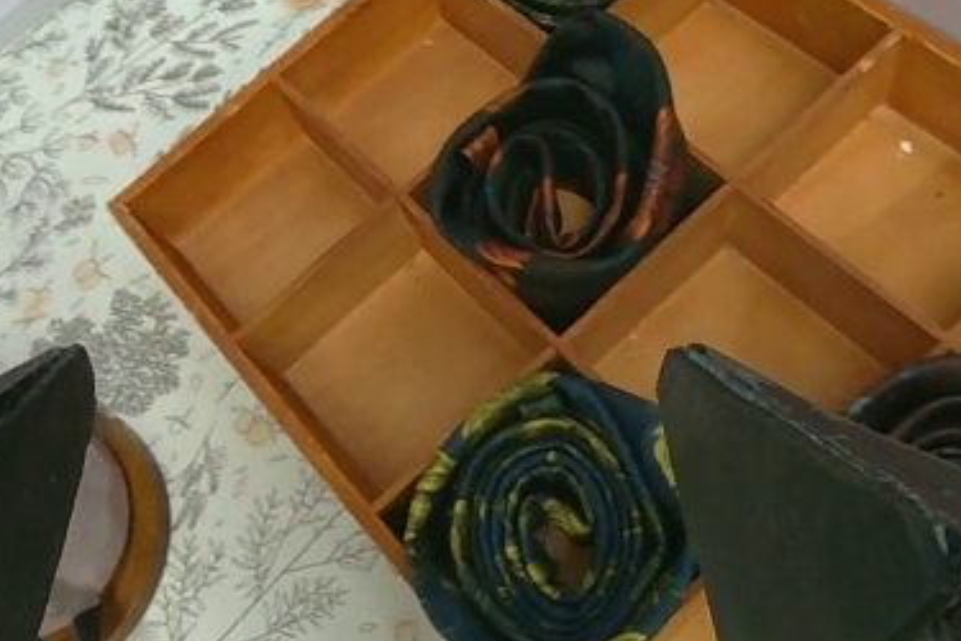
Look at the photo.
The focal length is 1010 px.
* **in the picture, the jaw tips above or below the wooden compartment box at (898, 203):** below
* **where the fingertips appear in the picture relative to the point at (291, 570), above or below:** above
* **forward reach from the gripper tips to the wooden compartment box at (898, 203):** 168 mm
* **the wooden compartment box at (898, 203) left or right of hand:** right
